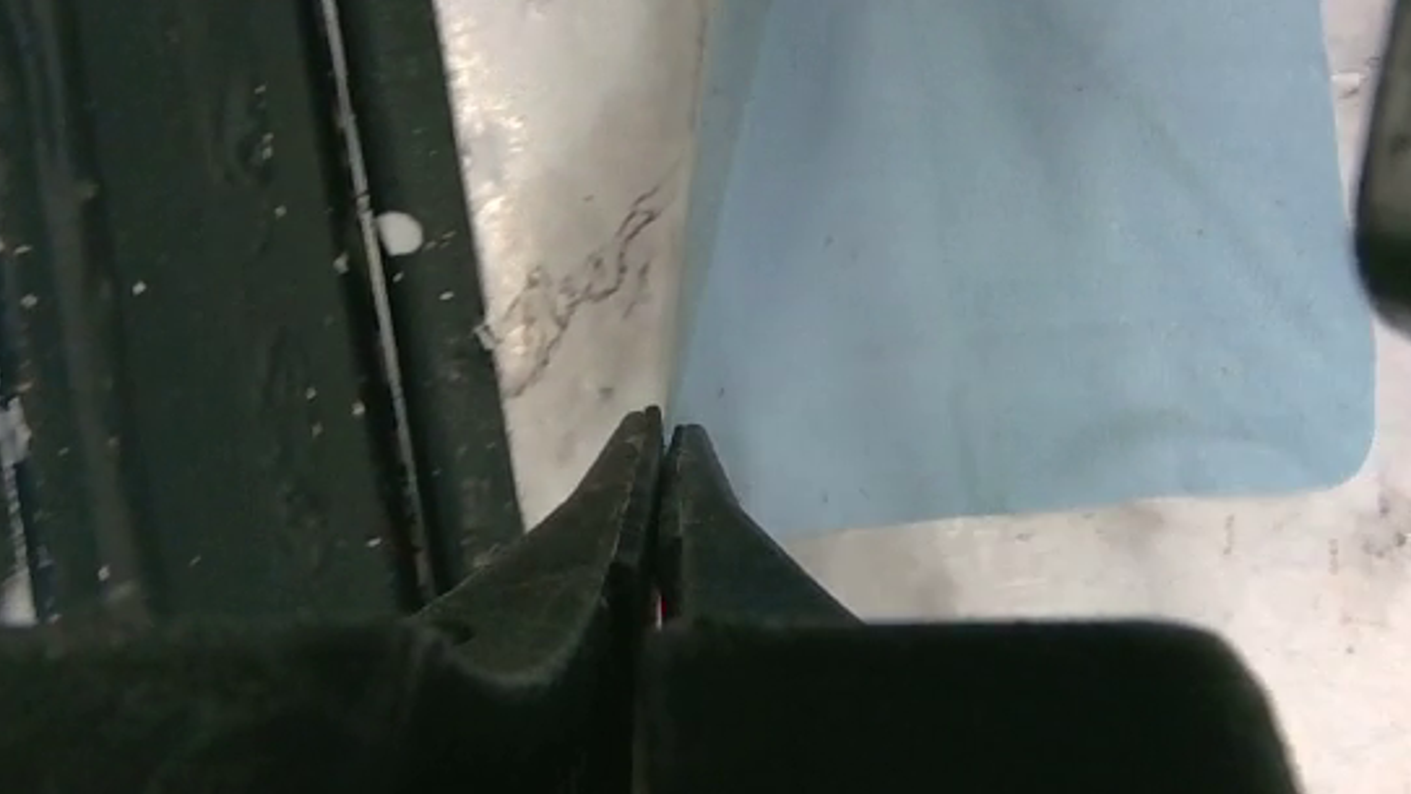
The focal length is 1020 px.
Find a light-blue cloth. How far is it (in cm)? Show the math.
Location: (1029, 266)
Endpoints: (738, 122), (1327, 70)
Size in pixels = √((1327 - 738)² + (122 - 70)²) = 591 px
Actual size ≈ 9.8 cm
Depth = focal length · actual size / size in pixels = 1020 · 9.8 / 591 = 16.9 cm
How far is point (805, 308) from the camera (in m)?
0.17
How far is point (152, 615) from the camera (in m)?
0.17
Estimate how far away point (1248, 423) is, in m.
0.17
